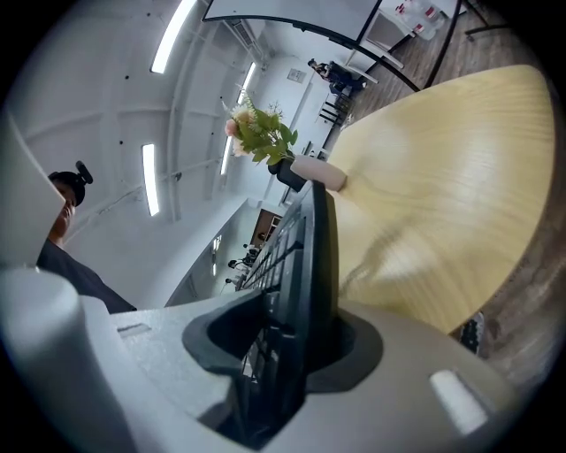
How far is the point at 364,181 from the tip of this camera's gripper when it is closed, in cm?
23.1

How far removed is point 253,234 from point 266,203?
174.1 cm

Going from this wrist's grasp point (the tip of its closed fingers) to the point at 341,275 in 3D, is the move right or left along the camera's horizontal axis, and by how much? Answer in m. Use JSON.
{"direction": "right", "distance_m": 0.095}

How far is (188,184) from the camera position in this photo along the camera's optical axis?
3385 mm

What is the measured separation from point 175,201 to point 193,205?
0.923 m

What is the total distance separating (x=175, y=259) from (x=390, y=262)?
414.0 cm

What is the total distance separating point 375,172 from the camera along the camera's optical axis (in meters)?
0.191

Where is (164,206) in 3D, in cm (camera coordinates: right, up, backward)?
(-306.5, 49.3, -275.2)

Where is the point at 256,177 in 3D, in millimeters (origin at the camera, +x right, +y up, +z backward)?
(-1093, 1930, -5110)

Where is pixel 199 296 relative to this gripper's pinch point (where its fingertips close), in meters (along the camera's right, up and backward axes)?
(-3.449, -2.874, -4.500)

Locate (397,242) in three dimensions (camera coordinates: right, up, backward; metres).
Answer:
(0.120, -0.018, -0.116)

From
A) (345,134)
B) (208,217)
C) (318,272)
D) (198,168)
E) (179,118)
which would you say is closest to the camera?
(318,272)

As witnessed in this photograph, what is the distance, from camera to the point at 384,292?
0.108 meters

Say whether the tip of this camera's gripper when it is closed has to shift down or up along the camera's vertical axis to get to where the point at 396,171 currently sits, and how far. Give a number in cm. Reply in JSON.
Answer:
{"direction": "up", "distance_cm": 12.8}

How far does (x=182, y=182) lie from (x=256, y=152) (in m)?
4.032

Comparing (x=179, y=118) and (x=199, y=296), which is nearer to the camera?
(x=179, y=118)

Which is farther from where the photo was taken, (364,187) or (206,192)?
(206,192)

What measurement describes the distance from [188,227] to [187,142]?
244.7 centimetres

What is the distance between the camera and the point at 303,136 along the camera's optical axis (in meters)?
4.166

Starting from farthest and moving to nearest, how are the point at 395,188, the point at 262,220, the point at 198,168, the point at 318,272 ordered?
the point at 262,220 → the point at 198,168 → the point at 395,188 → the point at 318,272

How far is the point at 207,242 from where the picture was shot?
3616 millimetres

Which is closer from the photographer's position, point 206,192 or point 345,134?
point 345,134

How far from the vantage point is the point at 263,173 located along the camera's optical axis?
5001 mm

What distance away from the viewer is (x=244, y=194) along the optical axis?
5550mm

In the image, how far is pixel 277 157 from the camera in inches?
11.11

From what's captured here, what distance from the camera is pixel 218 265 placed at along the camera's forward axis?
18.032 ft

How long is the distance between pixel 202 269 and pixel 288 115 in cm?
668.9
